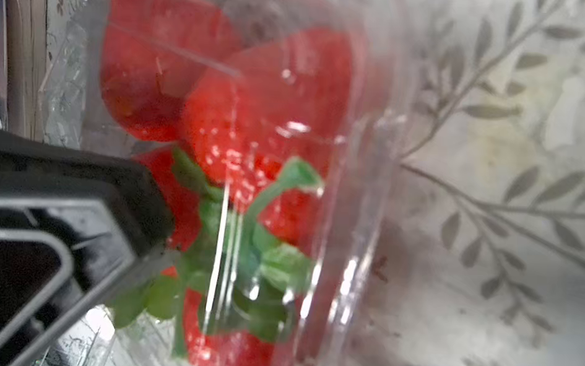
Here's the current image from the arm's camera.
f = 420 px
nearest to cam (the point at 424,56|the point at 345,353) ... The point at 424,56
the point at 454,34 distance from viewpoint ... 79 mm
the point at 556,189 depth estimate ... 69 mm
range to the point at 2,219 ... 73 mm
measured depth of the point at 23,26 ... 267 mm
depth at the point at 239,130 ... 84 mm
